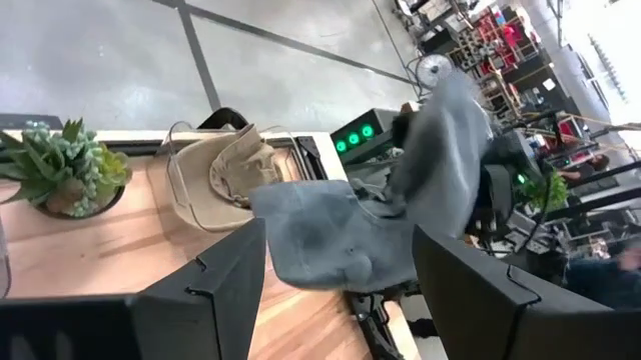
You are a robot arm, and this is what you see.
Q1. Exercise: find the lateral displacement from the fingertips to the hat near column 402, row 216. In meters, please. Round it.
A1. Around 0.04 meters right.

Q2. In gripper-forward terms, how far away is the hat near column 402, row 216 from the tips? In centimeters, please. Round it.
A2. About 11 centimeters along the axis.

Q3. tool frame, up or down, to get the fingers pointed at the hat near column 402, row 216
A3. Go down.

